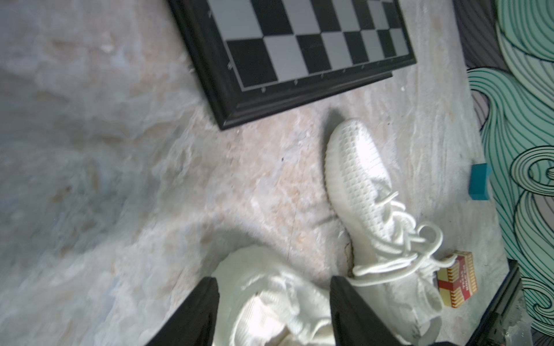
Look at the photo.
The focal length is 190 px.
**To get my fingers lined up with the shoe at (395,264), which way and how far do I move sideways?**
11.8 centimetres to the right.

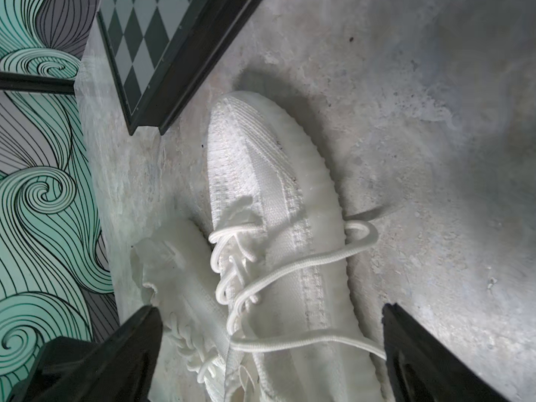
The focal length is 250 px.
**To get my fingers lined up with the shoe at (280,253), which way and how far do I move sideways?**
0.8 centimetres to the right.

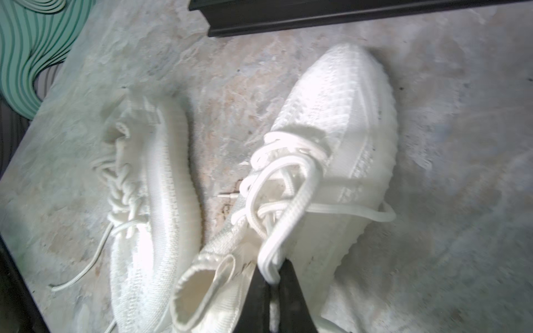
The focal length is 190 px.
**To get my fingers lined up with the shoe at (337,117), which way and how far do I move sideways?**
4.5 centimetres to the right.

